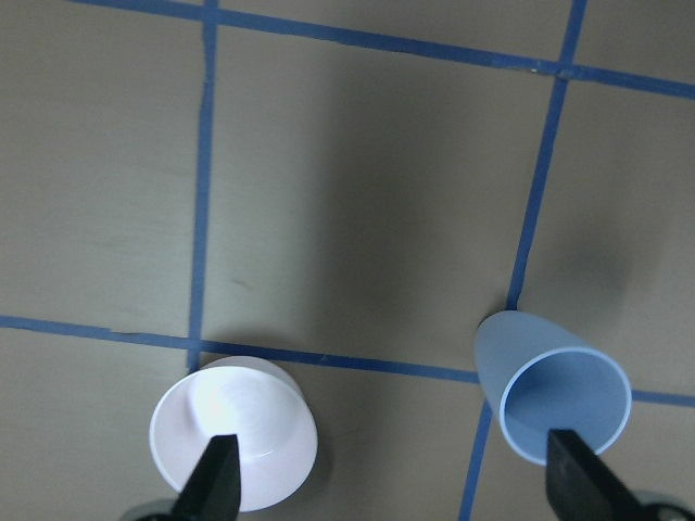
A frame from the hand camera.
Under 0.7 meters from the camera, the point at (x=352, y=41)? yes
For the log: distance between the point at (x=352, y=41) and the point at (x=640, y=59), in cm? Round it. 20 centimeters
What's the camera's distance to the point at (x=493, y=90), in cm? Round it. 35 centimeters
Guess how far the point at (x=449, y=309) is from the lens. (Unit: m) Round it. 0.39 meters
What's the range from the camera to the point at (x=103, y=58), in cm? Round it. 34 centimeters
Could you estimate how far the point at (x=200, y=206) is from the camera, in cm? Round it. 37 centimeters
